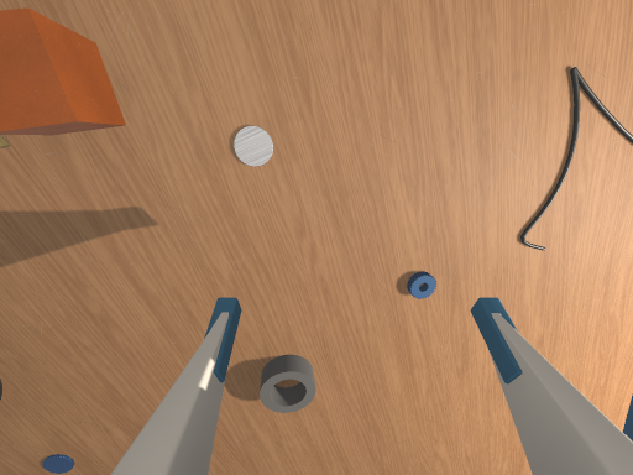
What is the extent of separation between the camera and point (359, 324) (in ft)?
0.782

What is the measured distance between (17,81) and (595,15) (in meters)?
0.327

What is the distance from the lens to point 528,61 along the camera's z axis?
0.178 m

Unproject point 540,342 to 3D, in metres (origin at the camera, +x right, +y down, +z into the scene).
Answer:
(0.237, 0.110, 0.278)

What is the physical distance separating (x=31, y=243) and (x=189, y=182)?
0.114m

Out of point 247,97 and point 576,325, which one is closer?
point 247,97

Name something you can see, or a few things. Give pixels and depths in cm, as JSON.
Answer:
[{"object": "cube", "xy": [51, 78], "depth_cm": 11.5}, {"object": "gear", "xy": [424, 288], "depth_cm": 22.8}, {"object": "coin", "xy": [254, 146], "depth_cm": 17.3}]

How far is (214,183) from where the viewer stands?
179mm

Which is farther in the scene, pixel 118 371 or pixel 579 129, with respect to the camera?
pixel 118 371

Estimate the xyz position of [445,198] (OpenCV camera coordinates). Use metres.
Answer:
(0.101, -0.030, 0.206)

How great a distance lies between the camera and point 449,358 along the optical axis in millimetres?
269

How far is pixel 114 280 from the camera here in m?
0.194

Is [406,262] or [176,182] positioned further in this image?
[406,262]

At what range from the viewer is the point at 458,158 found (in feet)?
0.642

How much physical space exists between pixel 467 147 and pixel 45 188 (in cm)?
28.7

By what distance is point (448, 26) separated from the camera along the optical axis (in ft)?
0.541

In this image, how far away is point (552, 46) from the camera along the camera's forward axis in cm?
17.7

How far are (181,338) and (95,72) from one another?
18.9cm
